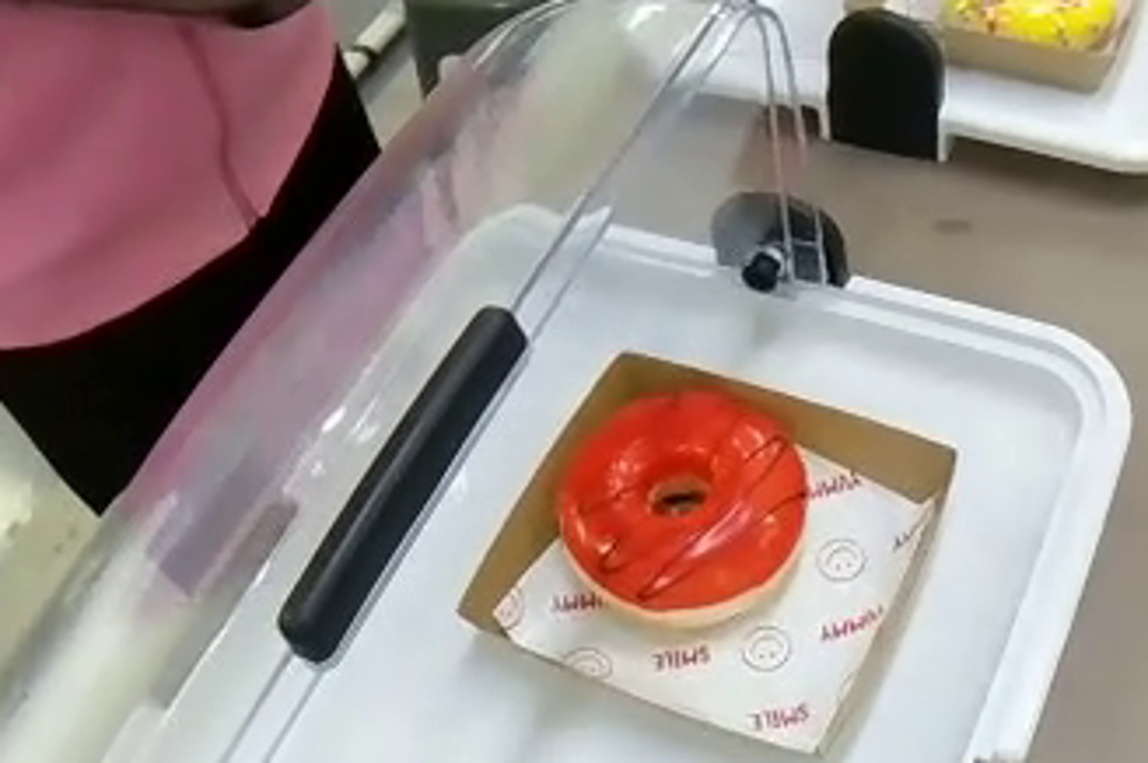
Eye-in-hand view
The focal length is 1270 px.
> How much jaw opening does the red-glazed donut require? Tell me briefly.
roughly 3.5 inches
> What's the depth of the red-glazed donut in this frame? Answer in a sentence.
I'd estimate 18.6 inches.
